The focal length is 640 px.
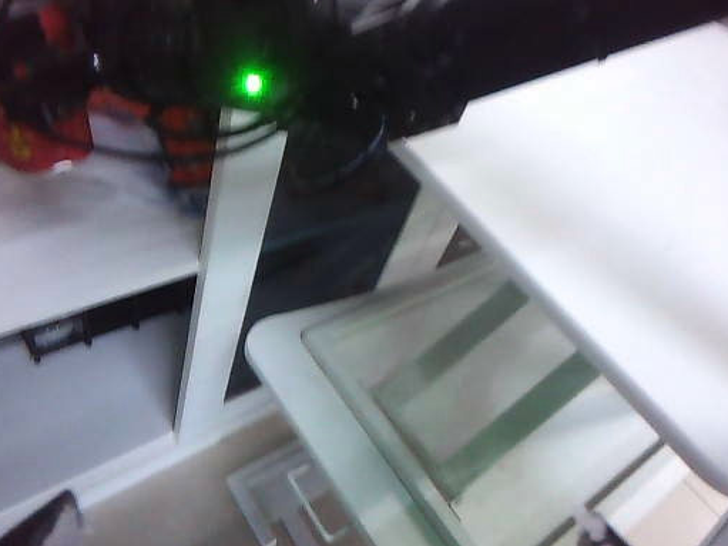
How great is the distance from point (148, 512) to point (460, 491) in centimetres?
54.1

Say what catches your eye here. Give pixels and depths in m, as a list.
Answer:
- tabletop (607, 248): 0.485 m

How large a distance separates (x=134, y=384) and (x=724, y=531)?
0.889 meters

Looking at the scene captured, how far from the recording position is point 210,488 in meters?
1.064

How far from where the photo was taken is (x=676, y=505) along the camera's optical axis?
49.52 inches

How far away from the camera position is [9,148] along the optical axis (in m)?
0.425

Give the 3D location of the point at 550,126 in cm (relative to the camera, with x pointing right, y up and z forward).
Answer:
(17.2, 13.5, 58.7)

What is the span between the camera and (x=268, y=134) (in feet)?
1.208

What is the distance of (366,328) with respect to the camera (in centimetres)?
86.8

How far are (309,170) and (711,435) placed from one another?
0.475 meters

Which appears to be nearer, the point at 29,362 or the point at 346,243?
the point at 346,243

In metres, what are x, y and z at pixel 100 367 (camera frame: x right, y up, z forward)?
(-0.424, -0.151, 1.068)

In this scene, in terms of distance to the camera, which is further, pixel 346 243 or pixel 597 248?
pixel 346 243

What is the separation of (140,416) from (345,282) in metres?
0.387

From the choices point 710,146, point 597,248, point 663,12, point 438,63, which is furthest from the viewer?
point 710,146

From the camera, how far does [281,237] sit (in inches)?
30.54

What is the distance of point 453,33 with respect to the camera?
30.0 cm

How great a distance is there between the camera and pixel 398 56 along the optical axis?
1.012ft
